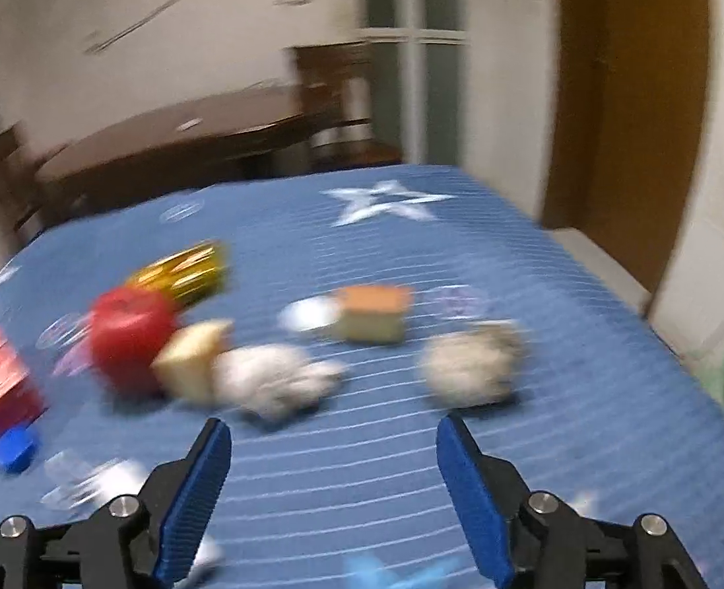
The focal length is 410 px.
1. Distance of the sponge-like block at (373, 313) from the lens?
0.259 metres
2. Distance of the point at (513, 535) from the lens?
0.065 metres
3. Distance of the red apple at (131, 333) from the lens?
0.212 metres
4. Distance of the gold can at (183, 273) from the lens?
0.316 metres
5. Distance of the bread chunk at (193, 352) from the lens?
0.209 metres
